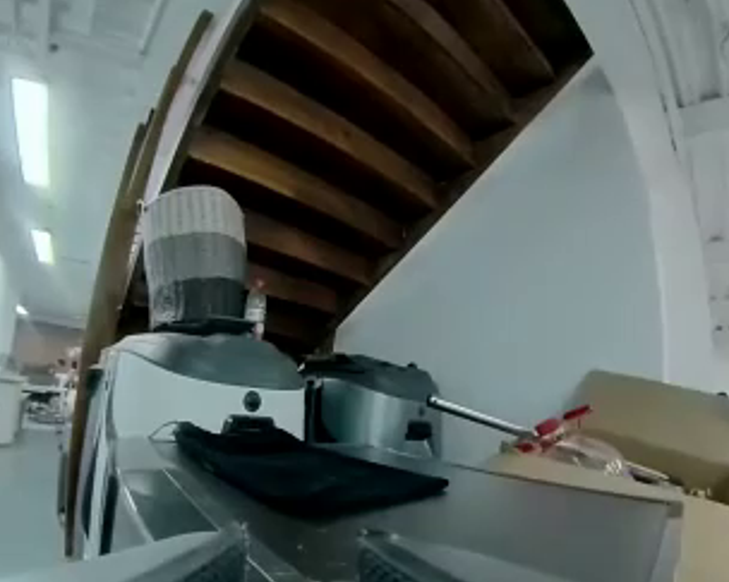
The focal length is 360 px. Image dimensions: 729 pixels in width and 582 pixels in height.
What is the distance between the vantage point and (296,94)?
131.5 centimetres

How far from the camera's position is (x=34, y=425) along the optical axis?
2973mm

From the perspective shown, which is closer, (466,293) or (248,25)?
(248,25)

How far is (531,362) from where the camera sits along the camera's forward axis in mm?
1488

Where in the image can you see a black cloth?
[300, 463]

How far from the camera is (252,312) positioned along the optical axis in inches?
43.35

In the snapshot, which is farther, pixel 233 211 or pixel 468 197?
pixel 468 197

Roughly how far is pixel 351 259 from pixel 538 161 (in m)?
1.044

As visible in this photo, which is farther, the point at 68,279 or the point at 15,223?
the point at 68,279

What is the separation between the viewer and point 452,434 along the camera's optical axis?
1.484 meters

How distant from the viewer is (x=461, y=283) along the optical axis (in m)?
1.786

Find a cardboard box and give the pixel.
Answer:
[658,427]

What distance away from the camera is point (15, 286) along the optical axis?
2.941 meters

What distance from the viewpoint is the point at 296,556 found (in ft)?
0.594

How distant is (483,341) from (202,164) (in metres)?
1.401

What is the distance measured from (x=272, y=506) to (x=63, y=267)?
4.702m

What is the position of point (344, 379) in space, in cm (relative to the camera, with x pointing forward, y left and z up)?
(134.2, 7.2, -33.5)

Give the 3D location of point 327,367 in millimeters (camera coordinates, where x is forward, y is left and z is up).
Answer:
(1408, 143, -303)

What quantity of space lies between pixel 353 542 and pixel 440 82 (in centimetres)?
167.7
